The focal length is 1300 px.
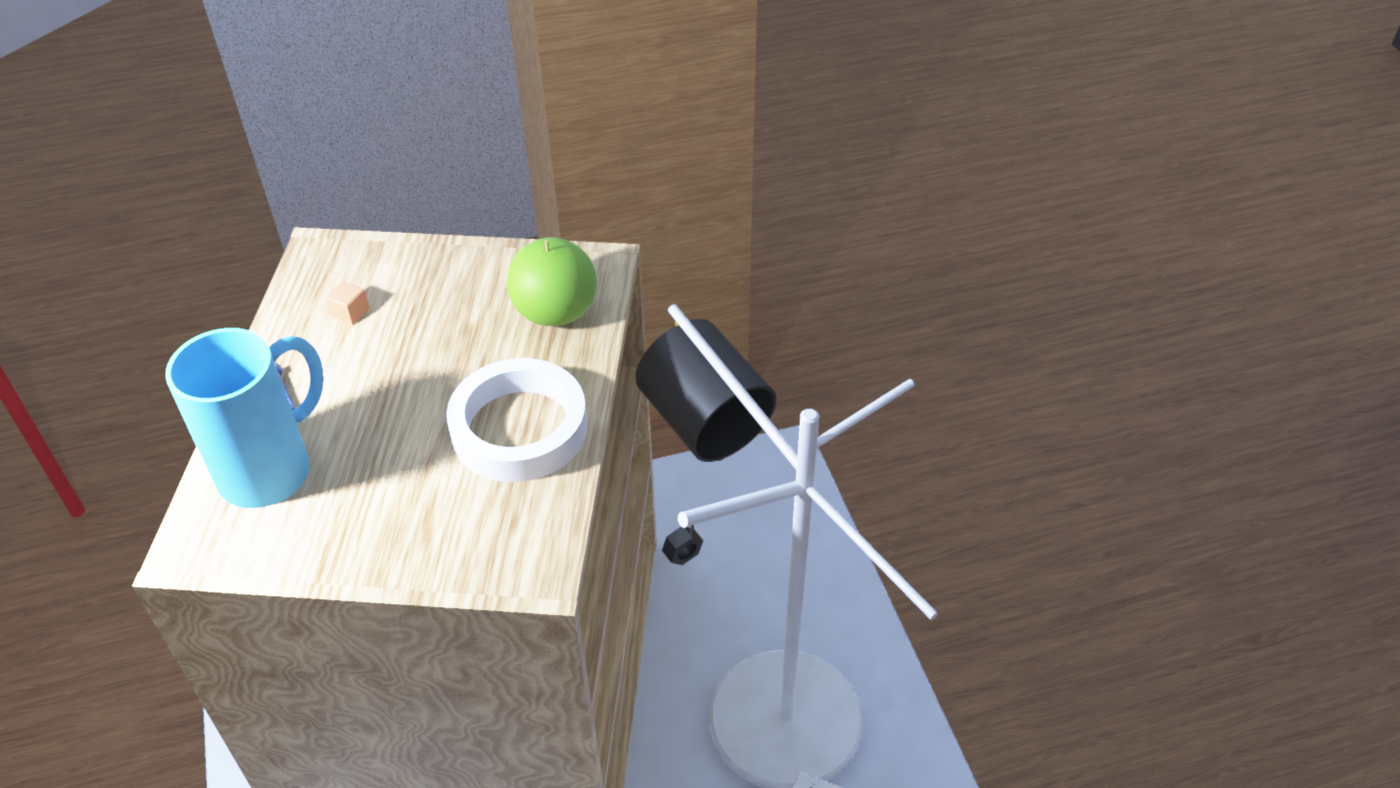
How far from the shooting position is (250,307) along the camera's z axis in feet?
9.466

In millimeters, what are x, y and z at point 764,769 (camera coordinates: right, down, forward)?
(61, 357, 1235)

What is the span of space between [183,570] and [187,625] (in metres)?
0.049

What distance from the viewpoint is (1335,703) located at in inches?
86.71

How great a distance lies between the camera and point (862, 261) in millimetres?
2968

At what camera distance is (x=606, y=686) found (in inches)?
44.95

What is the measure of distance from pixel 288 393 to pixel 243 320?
1987 mm

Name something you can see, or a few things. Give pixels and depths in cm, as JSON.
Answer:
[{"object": "cube", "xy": [347, 302], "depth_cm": 103.5}, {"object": "nut", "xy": [682, 545], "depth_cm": 95.5}]

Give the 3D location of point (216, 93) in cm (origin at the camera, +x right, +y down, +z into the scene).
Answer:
(-128.1, -79.6, 344.1)

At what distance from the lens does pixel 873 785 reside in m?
1.238

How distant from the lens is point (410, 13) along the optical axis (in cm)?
254.1

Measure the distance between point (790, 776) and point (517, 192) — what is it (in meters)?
1.946

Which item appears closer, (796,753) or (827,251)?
(796,753)

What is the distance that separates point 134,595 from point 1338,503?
226.5cm

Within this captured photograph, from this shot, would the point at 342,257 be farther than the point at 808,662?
No

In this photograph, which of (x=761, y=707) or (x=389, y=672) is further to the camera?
(x=761, y=707)

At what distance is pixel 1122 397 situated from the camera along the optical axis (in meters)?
2.678

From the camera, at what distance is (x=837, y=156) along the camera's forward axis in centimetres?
323.1
